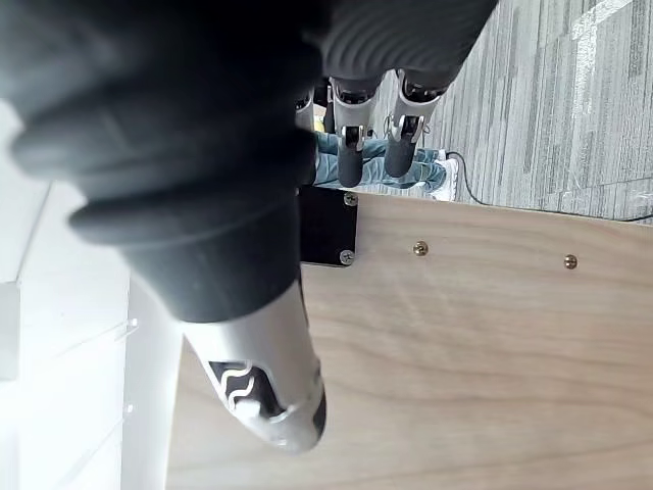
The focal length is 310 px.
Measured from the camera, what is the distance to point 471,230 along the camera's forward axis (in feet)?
0.625

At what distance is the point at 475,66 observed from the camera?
1.345 meters

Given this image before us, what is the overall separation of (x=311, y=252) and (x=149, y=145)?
0.450 feet

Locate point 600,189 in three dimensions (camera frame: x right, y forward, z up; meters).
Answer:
(0.720, 0.781, 0.172)

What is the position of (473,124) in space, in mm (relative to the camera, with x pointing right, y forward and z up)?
(676, 1335, 573)

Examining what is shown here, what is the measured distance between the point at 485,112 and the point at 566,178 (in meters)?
0.530

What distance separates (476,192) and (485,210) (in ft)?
4.052

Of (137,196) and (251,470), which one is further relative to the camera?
(251,470)

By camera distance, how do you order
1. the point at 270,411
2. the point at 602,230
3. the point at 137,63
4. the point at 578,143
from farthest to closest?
the point at 578,143, the point at 602,230, the point at 270,411, the point at 137,63

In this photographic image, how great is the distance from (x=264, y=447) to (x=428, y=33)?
0.189m

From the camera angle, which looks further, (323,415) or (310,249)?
(310,249)

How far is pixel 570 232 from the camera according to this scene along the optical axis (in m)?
0.189

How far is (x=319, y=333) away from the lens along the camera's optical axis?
0.582ft

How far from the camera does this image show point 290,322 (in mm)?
64

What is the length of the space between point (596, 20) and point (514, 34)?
359mm

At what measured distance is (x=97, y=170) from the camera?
4.4 cm

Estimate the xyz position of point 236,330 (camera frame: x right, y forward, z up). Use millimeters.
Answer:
(-15, 59, -14)

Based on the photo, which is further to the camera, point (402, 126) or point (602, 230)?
point (602, 230)

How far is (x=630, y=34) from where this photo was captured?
72.1 cm

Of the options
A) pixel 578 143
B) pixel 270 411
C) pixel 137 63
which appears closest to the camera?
pixel 137 63

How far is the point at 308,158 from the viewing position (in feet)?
0.194

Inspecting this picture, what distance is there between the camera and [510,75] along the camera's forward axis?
3.716 feet
